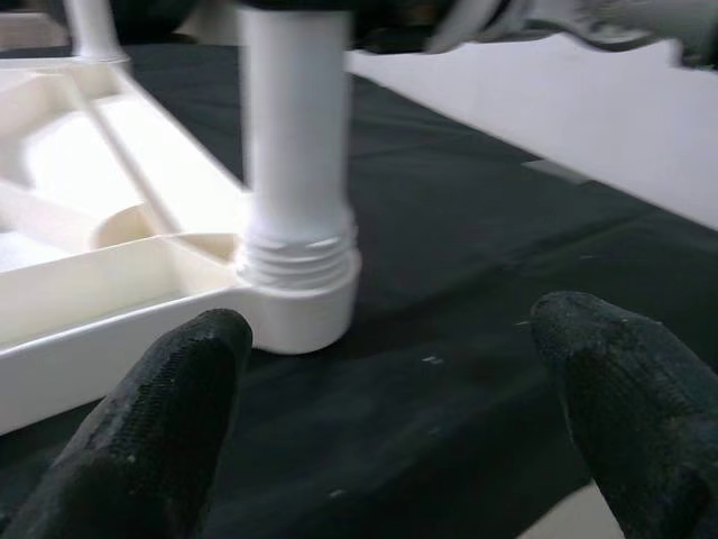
(1) I need the actual distance from the spot at pixel [269, 262] to the socket at pixel [294, 294], not the on-screen one.
Solution: 19mm
(2) Under 300mm from the camera, the socket at pixel [294, 294]?
a) No b) Yes
Solution: b)
(3) Give me the range from the camera to the spot at pixel [451, 492].
a) 180mm b) 662mm c) 345mm d) 94mm
Solution: a)
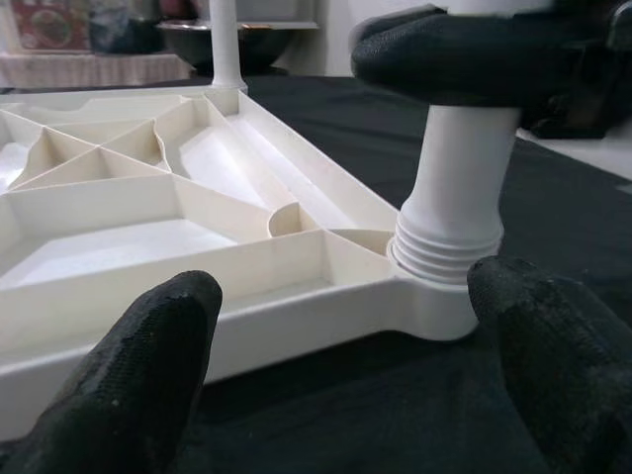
(4) I need the actual distance from the threaded socket at pixel [435, 309] to the spot at pixel [584, 182], not the on-screen one.
a) 251mm b) 124mm c) 357mm d) 176mm
Solution: c)
(5) Under 100mm from the camera, the threaded socket at pixel [435, 309]?
a) Yes b) No
Solution: b)
(6) Give me the range from the camera to the spot at pixel [451, 246].
a) 252mm b) 128mm c) 355mm d) 179mm
Solution: d)
